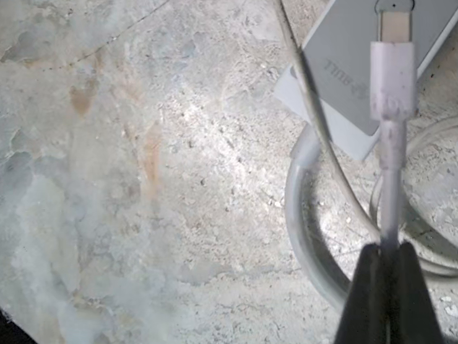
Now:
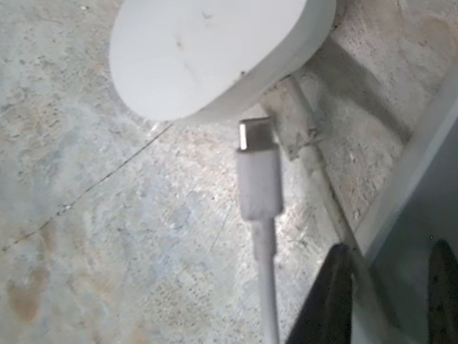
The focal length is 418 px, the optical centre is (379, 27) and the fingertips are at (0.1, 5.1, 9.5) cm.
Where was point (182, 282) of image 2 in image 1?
[186, 94]
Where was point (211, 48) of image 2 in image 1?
out of view
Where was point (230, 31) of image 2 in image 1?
out of view
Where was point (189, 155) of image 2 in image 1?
[197, 7]
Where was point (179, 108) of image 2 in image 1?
out of view
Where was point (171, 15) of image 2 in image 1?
out of view
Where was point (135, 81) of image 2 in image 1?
out of view
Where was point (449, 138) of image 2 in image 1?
out of view
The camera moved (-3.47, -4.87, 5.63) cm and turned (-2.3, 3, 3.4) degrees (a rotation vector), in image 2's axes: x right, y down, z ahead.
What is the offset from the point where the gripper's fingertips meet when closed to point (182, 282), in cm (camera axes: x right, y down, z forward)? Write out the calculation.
Same point in image 1: (186, 94)
Lens distortion: small
With the camera's turn undone = (186, 94) rotated by (2.3, -3, -3.4) degrees = (164, 91)
Parallax in y = 91 − 282 = -191 px
Pixels from centre = 91 − 27 = 64 px
Depth = (focal length × move down − pixels from centre × move ahead) / parallax = (418 × (-4.87) − 64 × 5.63) / (-191) = (-2035.66 − 360.32) / (-191) = -2395.98 / (-191) = 12.5 cm
Right of the camera ≈ -6.0 cm
Down from the camera ≈ 7.1 cm
Offset = (right, down, depth) − fingertips = (-6.0, 7.1, 12.5) − (0.1, 5.1, 9.5) = (-6.1, 2.0, 3.0) cm
Would the fingertips close on that exact spot? no
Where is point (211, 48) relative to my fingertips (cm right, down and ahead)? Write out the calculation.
Same point in image 1: out of view, so can't triangulate
Depth ≈ 9.8 cm
Right of the camera = (x − centre x) × depth / focal length = (211 − 379) × 9.8 / 418 = -3.9 cm
Down from the camera = (y − centre y) × depth / focal length = (48 − 27) × 9.8 / 418 = 0.5 cm
Offset = (right, down, depth) − fingertips = (-3.9, 0.5, 9.8) − (0.1, 5.1, 9.5) = (-4.0, -4.6, 0.3) cm
Would the fingertips close on that exact spot? no
